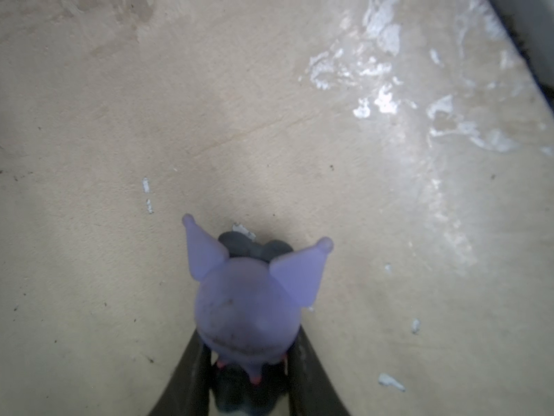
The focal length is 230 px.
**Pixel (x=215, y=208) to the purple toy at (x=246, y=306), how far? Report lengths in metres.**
0.045 metres

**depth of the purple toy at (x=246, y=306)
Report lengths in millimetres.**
71 millimetres

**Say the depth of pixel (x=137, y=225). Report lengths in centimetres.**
10.9 centimetres

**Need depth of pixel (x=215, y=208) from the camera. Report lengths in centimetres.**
10.2 centimetres

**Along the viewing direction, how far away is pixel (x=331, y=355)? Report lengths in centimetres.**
10.1 centimetres

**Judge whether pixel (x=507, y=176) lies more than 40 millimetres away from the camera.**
yes

